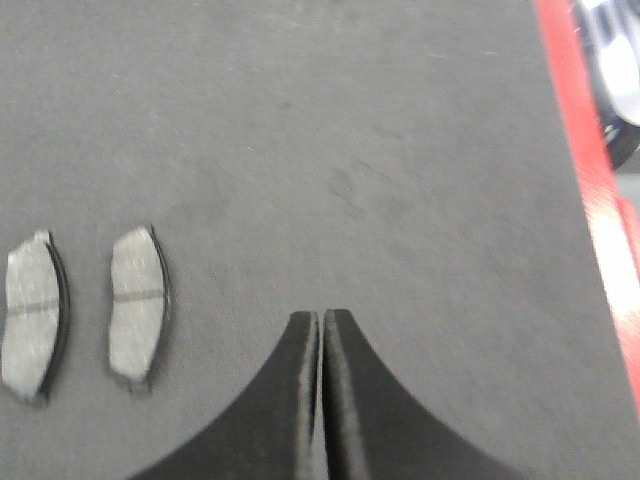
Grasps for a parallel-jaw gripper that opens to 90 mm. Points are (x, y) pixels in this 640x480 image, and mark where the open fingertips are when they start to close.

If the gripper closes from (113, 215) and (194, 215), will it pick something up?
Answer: No

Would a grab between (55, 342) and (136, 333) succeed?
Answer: No

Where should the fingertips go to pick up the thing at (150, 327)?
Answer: [[100, 308], [187, 299]]

